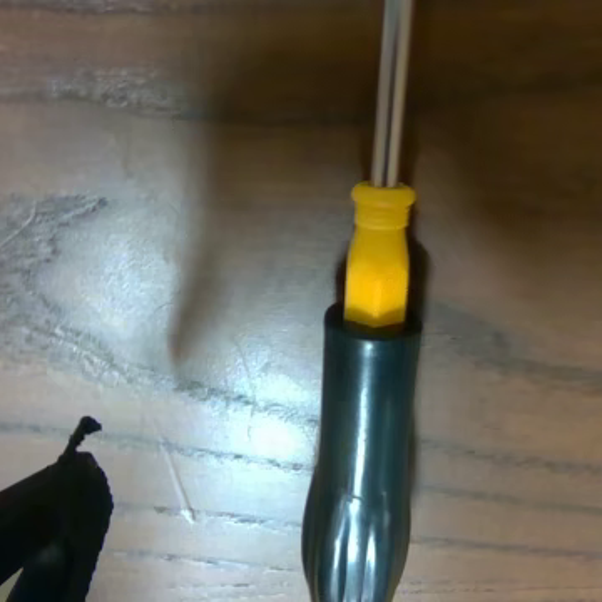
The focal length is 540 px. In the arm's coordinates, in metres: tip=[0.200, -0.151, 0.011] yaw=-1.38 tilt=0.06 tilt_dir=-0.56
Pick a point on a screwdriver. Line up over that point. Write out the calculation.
Screwdriver: at (355, 527)
Spot straight below the gripper: (359, 456)
Error right in the image ≈ 0.000 m
Error up in the image ≈ -0.017 m
Image right, in the arm's axes = (cos(yaw), sin(yaw)) = (cos(-1.38), sin(-1.38)) = (0.190, -0.982)
Image up, in the arm's axes = (-sin(yaw), cos(yaw)) = (0.982, 0.190)
Move = error right × image right + error up × image up = 0.000 × (0.190, -0.982) + (-0.017) × (0.982, 0.190) = (-0.017, -0.003) m
Target = tip + move = (0.200, -0.151) + (-0.017, -0.003) = (0.183, -0.154) m
Length of the move = √((-0.017)² + (-0.003)²) = 0.017 m
Lined up to begin with (within 0.02 m)? 0.017 < 0.02, so yes
